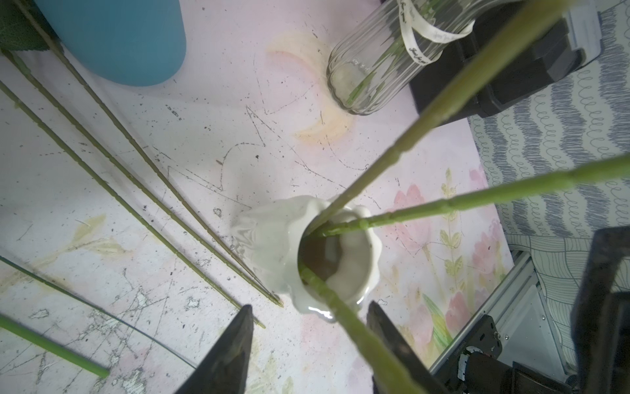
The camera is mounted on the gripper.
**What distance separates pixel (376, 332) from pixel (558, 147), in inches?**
About 22.6 inches

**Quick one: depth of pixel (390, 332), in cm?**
About 7.6 centimetres

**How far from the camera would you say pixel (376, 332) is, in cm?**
About 8.1 centimetres

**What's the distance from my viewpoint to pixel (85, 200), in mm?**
About 199 millimetres

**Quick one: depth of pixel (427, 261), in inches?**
About 14.7 inches

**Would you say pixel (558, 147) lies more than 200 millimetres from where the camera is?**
Yes

